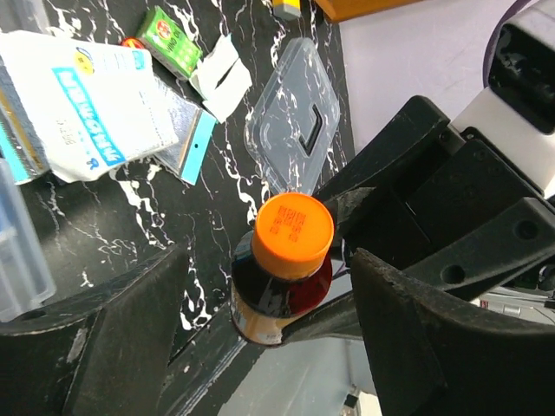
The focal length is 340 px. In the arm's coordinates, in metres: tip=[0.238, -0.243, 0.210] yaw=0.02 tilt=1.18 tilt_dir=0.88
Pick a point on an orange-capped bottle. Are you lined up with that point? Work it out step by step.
Orange-capped bottle: pixel (282, 262)
Going straight down, the gripper lands at: (53, 221)
Offset right in the image ≈ -0.024 m (as if seen from straight overhead; perspective puts the point's pixel right of the landing spot)
Offset up in the image ≈ 0.004 m
Image right, in the arm's axes = (cos(yaw), sin(yaw)) = (cos(0.02), sin(0.02)) = (1.000, 0.020)
Image up, in the arm's axes = (-sin(yaw), cos(yaw)) = (-0.020, 1.000)
Move = offset right × image right + offset up × image up = -0.024 × (1.000, 0.020) + 0.004 × (-0.020, 1.000) = (-0.024, 0.004) m
New position = tip + move = (0.238, -0.243) + (-0.024, 0.004) = (0.214, -0.239) m
Distance to move = √((-0.024)² + 0.004²) = 0.024 m
Lined up (within 0.02 m)? 0.024 ≥ 0.02, so no
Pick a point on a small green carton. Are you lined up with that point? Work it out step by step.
Small green carton: pixel (160, 35)
Going straight down, the gripper lands at: (53, 221)
Offset right in the image ≈ 0.085 m
Offset up in the image ≈ 0.158 m
Image right, in the arm's axes = (cos(yaw), sin(yaw)) = (cos(0.02), sin(0.02)) = (1.000, 0.020)
Image up, in the arm's axes = (-sin(yaw), cos(yaw)) = (-0.020, 1.000)
Move = offset right × image right + offset up × image up = 0.085 × (1.000, 0.020) + 0.158 × (-0.020, 1.000) = (0.082, 0.160) m
New position = tip + move = (0.238, -0.243) + (0.082, 0.160) = (0.320, -0.083) m
Distance to move = √(0.082² + 0.160²) = 0.180 m
Lined up (within 0.02 m)? 0.180 ≥ 0.02, so no
